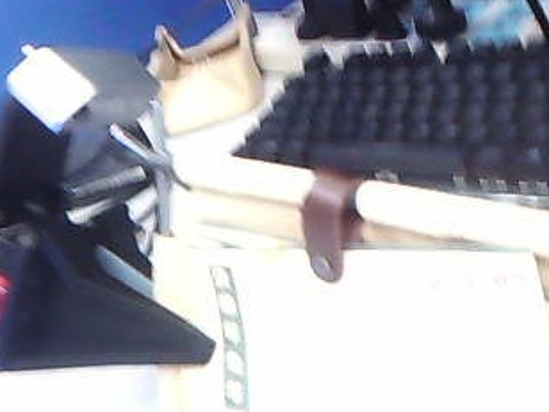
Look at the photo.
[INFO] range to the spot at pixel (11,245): 320 mm
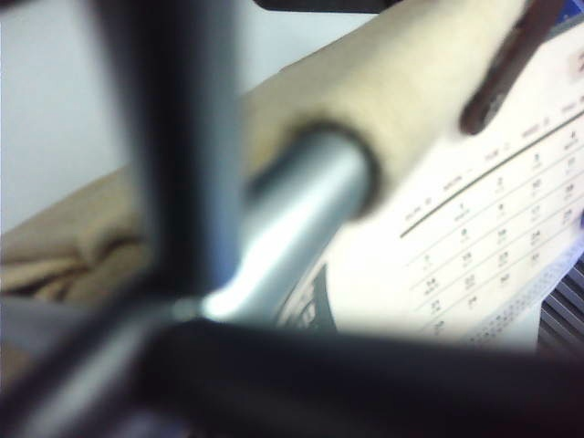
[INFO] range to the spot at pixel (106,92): 201 mm
